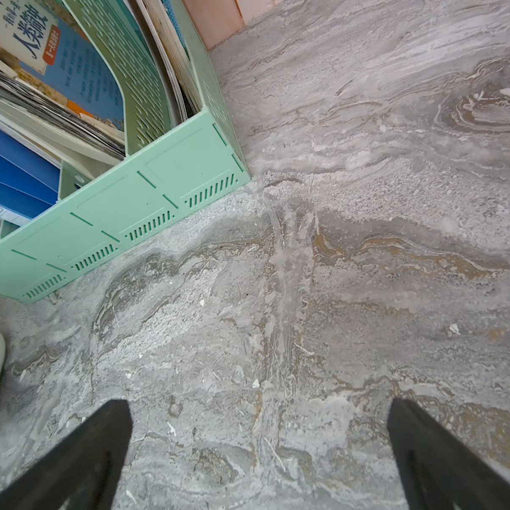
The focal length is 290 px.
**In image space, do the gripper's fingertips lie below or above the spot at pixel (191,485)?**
above

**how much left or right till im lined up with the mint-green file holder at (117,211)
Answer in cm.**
left 15

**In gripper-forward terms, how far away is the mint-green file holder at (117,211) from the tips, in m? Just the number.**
0.21

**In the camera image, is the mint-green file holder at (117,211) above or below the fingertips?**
above

